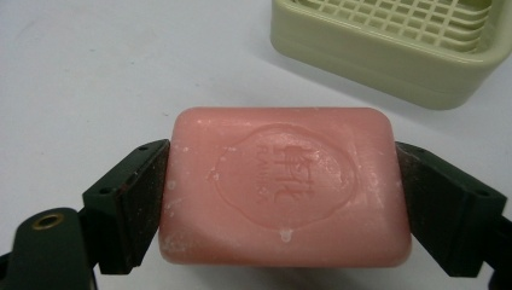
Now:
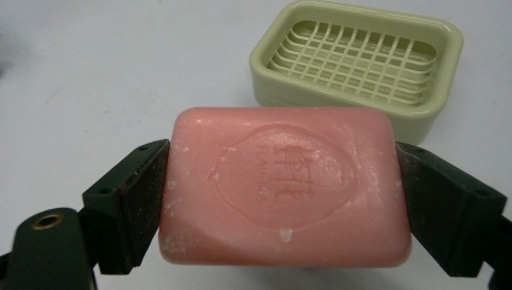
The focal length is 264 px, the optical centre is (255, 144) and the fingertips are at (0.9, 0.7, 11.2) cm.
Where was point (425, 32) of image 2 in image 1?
out of view
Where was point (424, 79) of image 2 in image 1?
[480, 19]
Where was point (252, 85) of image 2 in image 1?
[273, 26]
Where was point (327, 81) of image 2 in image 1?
[366, 18]
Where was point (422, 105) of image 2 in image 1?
[477, 53]
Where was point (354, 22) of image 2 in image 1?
out of view
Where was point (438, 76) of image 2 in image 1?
[500, 22]
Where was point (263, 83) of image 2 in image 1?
[288, 23]
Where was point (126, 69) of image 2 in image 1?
[117, 4]
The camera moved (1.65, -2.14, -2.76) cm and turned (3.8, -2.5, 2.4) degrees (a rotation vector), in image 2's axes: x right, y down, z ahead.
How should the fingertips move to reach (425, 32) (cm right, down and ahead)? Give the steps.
Same point in image 1: out of view, so can't triangulate
Depth ≈ 17.2 cm
Right of the camera ≈ 11.2 cm
Down from the camera ≈ -7.4 cm
Offset = (right, down, depth) − fingertips = (11.2, -7.4, 17.2) − (0.9, 0.7, 11.2) = (10.3, -8.1, 6.0) cm
Between the fingers? no
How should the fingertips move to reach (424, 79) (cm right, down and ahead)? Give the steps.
Same point in image 1: (480, 19)
Lens distortion: small
With the camera's turn undone = (480, 19) rotated by (-3.8, 2.5, -2.4) degrees = (488, 26)
Disparity in x = 488 − 424 = 64 px
Pixels from centre = 488 − 255 = 233 px
Depth = (focal length × move right − pixels from centre × move ahead) ÷ disparity = (264 × 1.65 − 233 × (-2.76)) ÷ 64 = (435.6 − (-643.08)) ÷ 64 = 1078.68 ÷ 64 = 16.9 cm
Right of the camera ≈ 10.9 cm
Down from the camera ≈ -4.3 cm
Offset = (right, down, depth) − fingertips = (10.9, -4.3, 16.9) − (0.9, 0.7, 11.2) = (10.0, -5.0, 5.7) cm
Between the fingers? no
